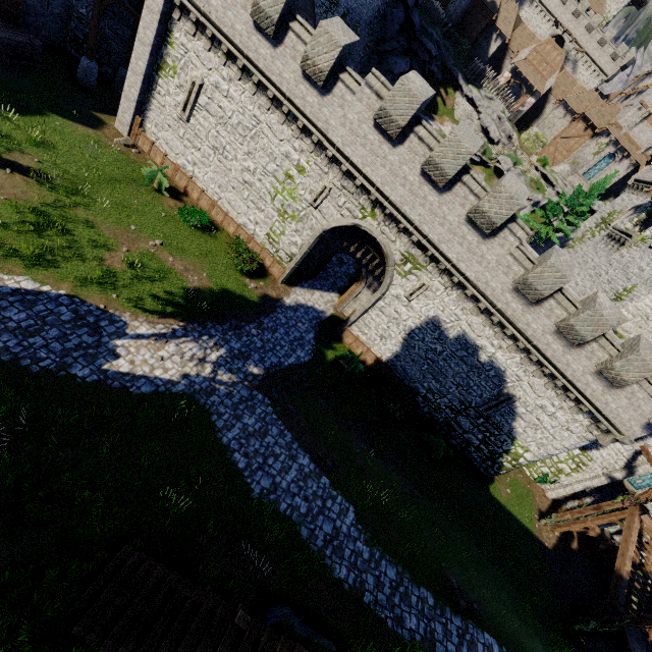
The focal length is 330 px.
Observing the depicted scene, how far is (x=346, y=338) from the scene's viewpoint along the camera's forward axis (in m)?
21.1

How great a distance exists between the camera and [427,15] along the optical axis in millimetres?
38750

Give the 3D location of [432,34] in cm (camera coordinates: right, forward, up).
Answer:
(1217, 3728, 3338)

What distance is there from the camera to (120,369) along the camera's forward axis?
1192 centimetres

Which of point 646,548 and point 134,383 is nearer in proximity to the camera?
point 134,383

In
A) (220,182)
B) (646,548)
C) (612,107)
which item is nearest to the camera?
(220,182)

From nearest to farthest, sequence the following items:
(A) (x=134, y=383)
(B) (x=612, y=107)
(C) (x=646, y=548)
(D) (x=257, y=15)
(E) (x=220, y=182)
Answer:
(A) (x=134, y=383) → (D) (x=257, y=15) → (E) (x=220, y=182) → (C) (x=646, y=548) → (B) (x=612, y=107)

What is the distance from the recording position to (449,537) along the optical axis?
1623 centimetres

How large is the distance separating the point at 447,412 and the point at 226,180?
1986 centimetres

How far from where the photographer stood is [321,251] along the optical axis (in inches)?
861

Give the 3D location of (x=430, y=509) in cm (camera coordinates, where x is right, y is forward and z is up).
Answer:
(539, 1683, -949)

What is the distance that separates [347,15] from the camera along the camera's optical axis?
28.3 metres

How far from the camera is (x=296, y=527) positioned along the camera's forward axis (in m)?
11.2

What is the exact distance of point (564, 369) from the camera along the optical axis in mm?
16844

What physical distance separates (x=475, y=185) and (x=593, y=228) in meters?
27.8

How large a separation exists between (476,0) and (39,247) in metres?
57.4

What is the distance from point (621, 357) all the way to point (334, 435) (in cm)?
1404

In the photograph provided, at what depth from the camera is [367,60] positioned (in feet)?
120

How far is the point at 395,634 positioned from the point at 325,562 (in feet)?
9.57

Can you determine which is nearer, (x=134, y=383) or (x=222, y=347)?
(x=134, y=383)

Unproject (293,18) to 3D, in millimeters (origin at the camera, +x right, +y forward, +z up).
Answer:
(-1394, 14164, 13345)

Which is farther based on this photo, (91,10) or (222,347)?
(91,10)

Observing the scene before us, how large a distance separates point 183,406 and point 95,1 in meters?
22.6
